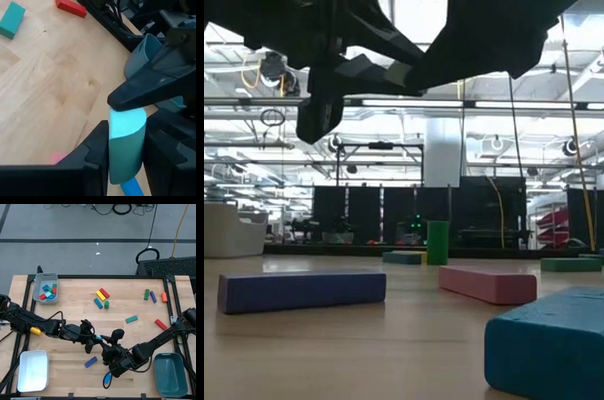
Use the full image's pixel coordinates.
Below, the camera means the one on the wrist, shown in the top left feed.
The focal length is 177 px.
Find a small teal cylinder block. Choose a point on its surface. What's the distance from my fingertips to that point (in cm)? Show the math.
Where the fingertips would meet: at (122, 130), depth ~ 11.0 cm
Small teal cylinder block: at (125, 143), depth ~ 7.7 cm
Ahead = object depth - fingertip depth = 7.7 - 11.0 = -3.3 cm
Right of the fingertips ~ -0.2 cm
Down from the fingertips ~ 0.0 cm
Straight-line distance = sqrt(ahead**2 + right**2 + down**2) = sqrt((-3.3)**2 + (-0.2)**2 + 0.0**2) = 3.3 cm
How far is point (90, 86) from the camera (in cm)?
34.2
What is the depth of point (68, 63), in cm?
33.4
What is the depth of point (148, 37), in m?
0.470
